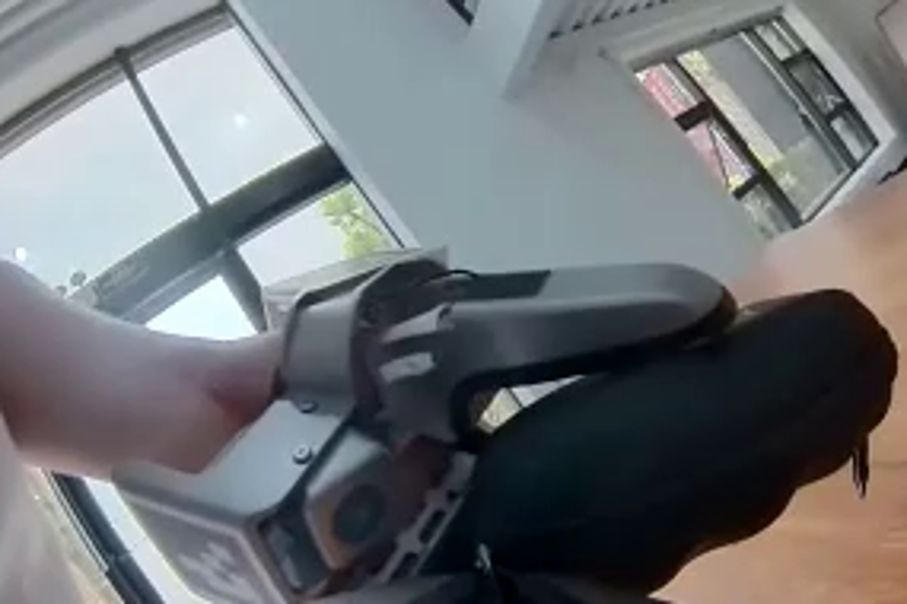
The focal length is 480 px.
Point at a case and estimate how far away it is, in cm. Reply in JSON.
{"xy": [720, 411], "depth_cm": 9.8}
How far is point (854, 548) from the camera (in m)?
0.174
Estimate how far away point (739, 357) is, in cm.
10.6
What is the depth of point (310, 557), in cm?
11.1
